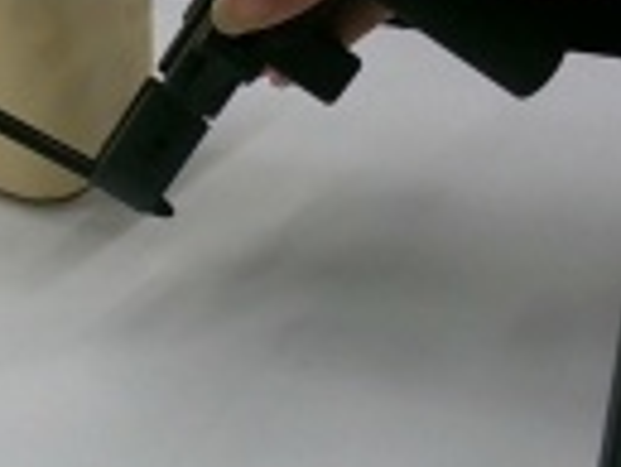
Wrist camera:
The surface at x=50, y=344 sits 34.8 centimeters from the camera.
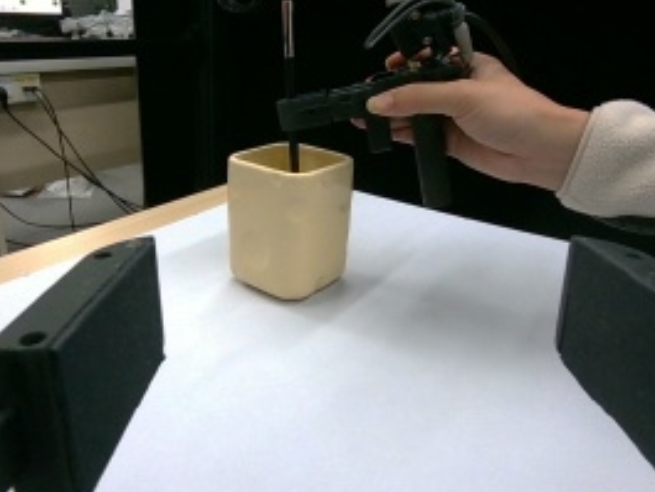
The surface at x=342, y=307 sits 43.9 centimeters from the camera.
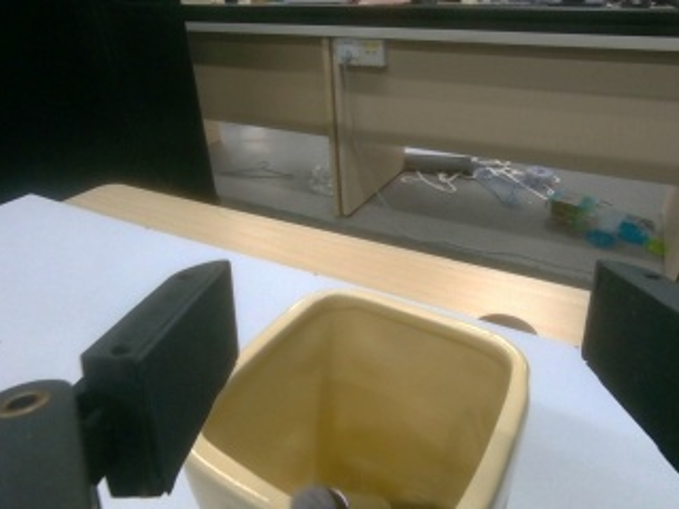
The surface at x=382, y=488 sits 20.2 centimeters from the camera.
